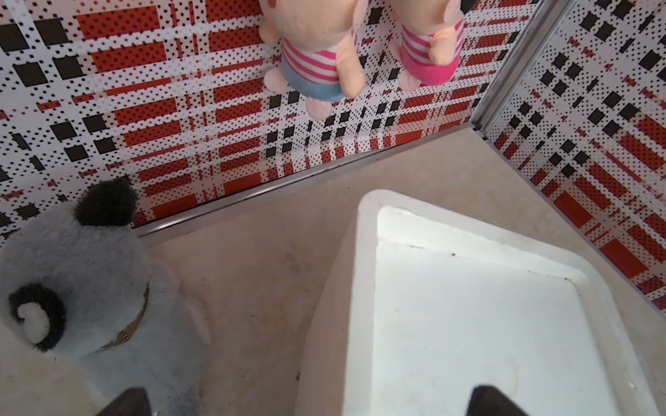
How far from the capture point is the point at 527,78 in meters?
0.722

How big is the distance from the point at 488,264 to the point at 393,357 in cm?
10.5

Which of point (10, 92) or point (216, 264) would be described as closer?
point (10, 92)

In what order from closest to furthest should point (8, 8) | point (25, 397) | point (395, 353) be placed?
point (395, 353) → point (8, 8) → point (25, 397)

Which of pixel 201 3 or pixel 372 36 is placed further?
pixel 372 36

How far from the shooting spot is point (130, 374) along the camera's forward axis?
30.1 centimetres

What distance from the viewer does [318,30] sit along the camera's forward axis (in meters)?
0.291

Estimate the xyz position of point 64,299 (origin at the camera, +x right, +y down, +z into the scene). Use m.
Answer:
(-0.190, 0.061, 0.223)

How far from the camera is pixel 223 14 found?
0.354 metres

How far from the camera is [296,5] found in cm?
27.5

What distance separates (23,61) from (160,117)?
138 mm

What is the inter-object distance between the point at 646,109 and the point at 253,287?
676mm

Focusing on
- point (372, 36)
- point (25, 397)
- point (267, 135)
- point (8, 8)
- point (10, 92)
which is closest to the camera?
point (8, 8)

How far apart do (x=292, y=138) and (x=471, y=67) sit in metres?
0.380

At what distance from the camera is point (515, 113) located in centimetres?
76.8

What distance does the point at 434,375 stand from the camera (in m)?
0.203

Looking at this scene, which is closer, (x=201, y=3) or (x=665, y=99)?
(x=201, y=3)

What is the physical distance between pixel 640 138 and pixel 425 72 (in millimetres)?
430

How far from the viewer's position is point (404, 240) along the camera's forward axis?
0.246 metres

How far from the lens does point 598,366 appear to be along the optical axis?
23.3 centimetres

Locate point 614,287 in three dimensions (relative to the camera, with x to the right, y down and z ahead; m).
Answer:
(0.464, 0.124, 0.595)

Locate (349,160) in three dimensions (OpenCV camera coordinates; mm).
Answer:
(30, -87, 666)

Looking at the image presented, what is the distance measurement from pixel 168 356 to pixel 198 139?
272 mm
